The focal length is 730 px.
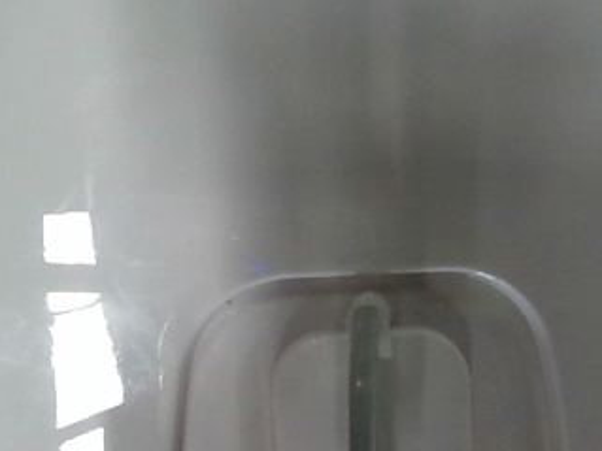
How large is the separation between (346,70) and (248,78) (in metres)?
0.023

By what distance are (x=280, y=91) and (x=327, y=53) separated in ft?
0.047

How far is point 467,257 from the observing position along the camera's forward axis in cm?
18.1

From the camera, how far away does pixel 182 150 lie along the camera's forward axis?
18.0 centimetres

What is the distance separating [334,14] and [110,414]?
0.112 metres

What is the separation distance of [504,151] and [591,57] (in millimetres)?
34

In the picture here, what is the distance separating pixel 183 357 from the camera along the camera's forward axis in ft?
0.587

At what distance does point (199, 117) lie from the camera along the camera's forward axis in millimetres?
180

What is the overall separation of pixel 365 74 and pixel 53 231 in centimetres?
8.1

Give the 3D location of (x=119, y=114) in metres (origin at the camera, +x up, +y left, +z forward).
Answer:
(0.025, 0.041, 0.180)

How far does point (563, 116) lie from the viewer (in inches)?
7.13

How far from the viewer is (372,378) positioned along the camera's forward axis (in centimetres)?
16.8

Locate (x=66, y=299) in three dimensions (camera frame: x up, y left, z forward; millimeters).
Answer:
(-18, 53, 178)

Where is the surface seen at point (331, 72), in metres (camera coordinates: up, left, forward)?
(0.036, -0.008, 0.179)

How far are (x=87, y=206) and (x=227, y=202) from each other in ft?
0.103

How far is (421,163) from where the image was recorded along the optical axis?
0.591ft

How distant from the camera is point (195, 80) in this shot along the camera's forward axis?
18.0cm

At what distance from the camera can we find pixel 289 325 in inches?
7.05
